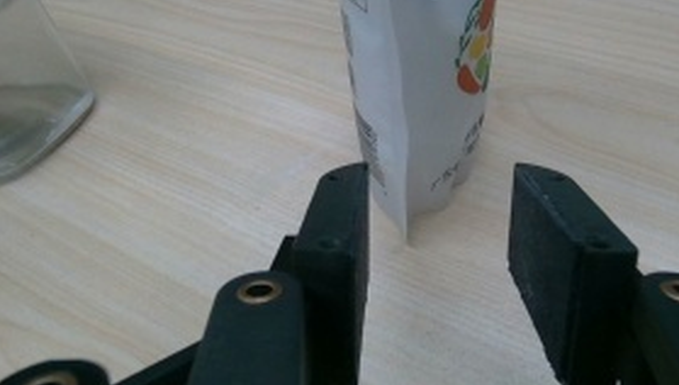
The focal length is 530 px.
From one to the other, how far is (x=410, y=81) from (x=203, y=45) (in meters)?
0.192

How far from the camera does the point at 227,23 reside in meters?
0.318

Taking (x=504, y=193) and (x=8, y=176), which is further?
(x=8, y=176)

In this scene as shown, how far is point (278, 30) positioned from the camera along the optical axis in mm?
306

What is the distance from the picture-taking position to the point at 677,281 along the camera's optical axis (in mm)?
68

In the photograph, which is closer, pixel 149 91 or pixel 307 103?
pixel 307 103

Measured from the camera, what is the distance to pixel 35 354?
19.1cm

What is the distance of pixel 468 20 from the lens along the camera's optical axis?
152mm

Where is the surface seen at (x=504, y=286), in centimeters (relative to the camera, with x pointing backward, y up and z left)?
(-18.1, -3.3, -5.8)

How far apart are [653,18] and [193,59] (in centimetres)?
25.4

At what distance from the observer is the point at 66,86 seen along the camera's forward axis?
262 mm

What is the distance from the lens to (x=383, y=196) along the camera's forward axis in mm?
200

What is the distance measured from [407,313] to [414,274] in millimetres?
15

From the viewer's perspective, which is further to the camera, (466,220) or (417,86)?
(466,220)

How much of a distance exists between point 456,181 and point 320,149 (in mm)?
64

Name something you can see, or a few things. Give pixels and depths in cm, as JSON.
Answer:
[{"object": "carton", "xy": [424, 40], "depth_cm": 14.2}]

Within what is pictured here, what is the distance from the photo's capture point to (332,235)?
0.256 ft

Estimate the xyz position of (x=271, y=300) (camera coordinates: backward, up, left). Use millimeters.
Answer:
(-70, -14, 9)
